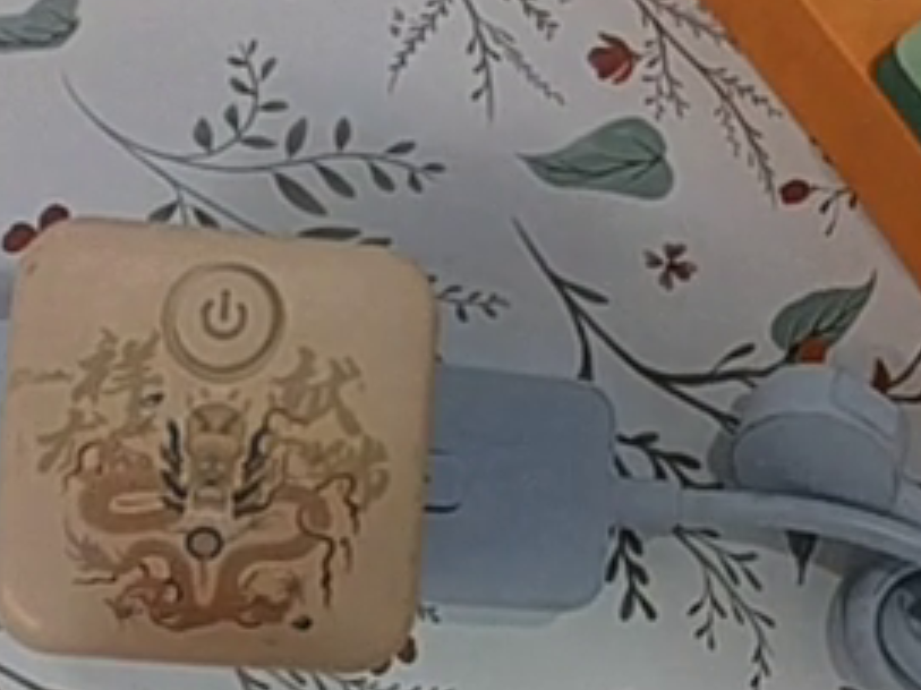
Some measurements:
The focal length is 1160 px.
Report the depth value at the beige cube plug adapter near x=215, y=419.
14.0 cm
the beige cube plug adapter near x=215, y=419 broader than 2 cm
yes
